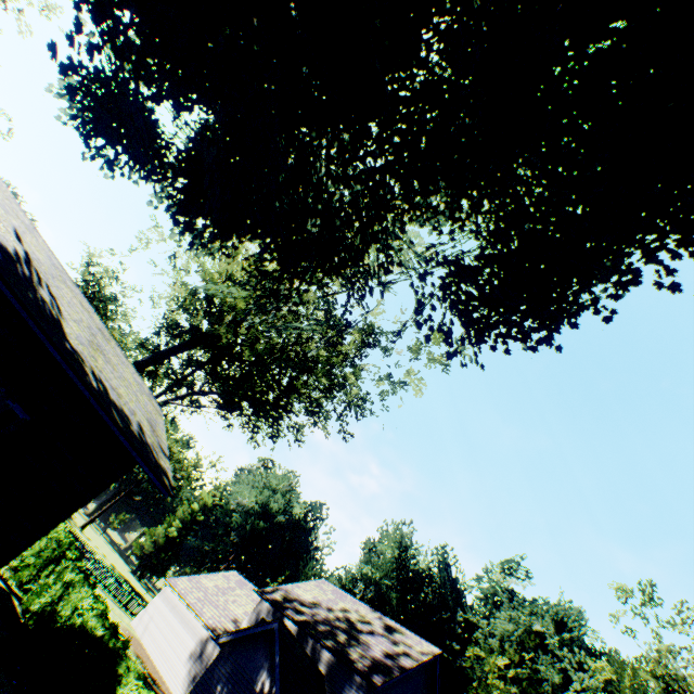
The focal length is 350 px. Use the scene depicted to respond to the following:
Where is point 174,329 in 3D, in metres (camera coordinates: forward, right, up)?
(20.59, -10.26, 1.06)

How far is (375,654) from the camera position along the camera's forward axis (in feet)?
67.9

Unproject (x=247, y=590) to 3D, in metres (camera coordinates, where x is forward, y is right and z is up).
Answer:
(31.38, -8.97, -22.01)

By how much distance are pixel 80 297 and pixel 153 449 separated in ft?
20.5

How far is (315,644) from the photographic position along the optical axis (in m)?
21.2

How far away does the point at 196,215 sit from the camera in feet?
34.2

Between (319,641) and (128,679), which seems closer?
(128,679)

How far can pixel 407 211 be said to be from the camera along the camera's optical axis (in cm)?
1183

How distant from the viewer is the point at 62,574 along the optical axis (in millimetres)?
12812

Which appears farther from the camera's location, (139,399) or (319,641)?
(319,641)

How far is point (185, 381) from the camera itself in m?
19.1

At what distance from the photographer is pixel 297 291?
13.8 meters

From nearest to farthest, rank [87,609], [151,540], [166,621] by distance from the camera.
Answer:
[87,609]
[166,621]
[151,540]

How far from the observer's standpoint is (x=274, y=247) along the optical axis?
11.9 m

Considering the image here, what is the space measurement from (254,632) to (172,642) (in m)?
12.8

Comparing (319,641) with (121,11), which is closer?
(121,11)

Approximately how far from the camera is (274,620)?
17.5 m

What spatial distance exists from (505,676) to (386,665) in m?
39.6

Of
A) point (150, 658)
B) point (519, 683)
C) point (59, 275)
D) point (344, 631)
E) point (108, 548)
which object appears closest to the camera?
point (59, 275)

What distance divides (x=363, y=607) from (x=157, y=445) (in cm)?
2563

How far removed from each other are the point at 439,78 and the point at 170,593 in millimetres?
38167

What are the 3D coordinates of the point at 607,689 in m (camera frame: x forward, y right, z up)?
(40.03, 30.09, -39.47)

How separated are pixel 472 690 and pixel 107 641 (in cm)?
5454
